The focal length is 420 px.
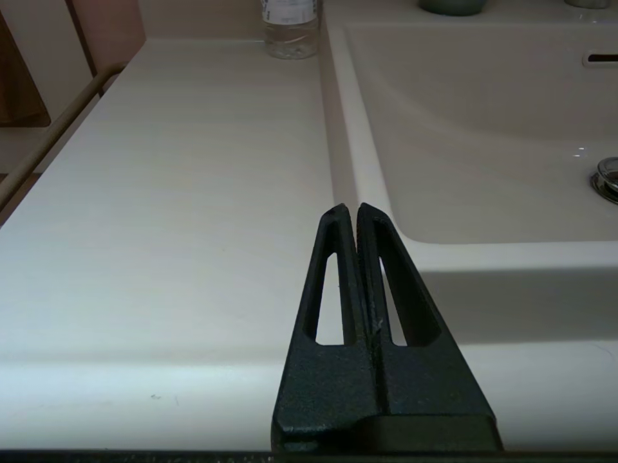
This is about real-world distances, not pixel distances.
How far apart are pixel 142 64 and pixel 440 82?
0.335 metres

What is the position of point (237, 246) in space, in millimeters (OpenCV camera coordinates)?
(-47, 10, 275)

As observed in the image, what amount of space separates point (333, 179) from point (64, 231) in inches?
7.46

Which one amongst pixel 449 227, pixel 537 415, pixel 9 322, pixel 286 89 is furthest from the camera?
pixel 286 89

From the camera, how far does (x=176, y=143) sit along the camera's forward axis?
362 mm

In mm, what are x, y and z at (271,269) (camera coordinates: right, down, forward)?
(-23, 24, 261)

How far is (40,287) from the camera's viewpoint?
24.6 cm

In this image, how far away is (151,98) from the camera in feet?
1.378

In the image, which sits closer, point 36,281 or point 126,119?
point 36,281

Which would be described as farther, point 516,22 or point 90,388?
point 516,22

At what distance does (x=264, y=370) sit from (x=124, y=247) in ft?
0.427

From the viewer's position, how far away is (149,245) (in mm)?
273

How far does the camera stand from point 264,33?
19.71 inches

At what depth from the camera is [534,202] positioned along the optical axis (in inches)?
15.61

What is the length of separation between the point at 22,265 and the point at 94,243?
0.140 feet

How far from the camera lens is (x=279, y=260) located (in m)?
0.267

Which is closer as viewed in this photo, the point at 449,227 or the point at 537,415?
the point at 537,415

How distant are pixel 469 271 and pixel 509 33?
38.2 cm

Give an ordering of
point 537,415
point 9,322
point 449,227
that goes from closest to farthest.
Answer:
point 537,415
point 9,322
point 449,227

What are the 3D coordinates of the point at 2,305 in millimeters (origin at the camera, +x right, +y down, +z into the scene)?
(-173, 42, 237)

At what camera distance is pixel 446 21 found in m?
0.435

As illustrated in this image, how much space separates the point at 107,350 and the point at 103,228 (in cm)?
9.9

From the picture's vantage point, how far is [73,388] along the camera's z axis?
0.199m
